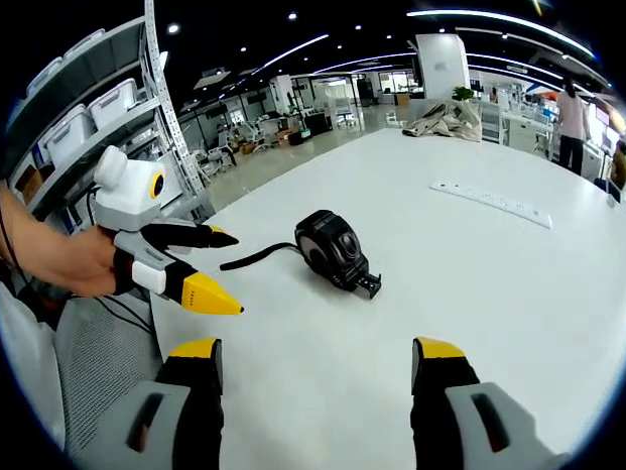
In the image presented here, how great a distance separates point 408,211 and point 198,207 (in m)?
0.945

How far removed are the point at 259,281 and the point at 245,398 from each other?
0.567 feet

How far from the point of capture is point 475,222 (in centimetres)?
29.0

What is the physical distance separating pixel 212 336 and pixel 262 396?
4.55 inches

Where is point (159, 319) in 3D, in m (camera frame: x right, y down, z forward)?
(-0.273, 0.146, 0.285)

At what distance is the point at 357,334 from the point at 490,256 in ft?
0.726

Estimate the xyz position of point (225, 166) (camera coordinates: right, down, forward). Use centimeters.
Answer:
(-195.9, -152.6, 431.8)

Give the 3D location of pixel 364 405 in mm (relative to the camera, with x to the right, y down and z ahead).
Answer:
(46, 154, 143)

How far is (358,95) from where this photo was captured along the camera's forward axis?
494.4cm

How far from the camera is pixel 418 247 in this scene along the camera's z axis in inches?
11.13

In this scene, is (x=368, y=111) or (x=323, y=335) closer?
(x=323, y=335)

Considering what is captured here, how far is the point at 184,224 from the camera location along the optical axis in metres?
0.233

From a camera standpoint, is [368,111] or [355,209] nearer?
[355,209]

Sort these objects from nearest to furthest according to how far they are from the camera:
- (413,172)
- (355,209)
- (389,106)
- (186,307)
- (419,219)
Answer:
1. (186,307)
2. (419,219)
3. (355,209)
4. (413,172)
5. (389,106)

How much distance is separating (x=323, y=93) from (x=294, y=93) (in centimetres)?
76.1

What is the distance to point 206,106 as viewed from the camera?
14.838ft

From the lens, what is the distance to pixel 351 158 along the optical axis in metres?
0.652

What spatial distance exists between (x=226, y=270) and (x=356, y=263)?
23.0cm

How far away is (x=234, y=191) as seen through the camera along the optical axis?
2970 mm

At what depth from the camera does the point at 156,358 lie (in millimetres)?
228

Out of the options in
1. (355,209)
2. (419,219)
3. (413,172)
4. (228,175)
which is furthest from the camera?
(228,175)

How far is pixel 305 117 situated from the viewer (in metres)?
4.478

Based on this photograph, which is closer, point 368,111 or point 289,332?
point 289,332
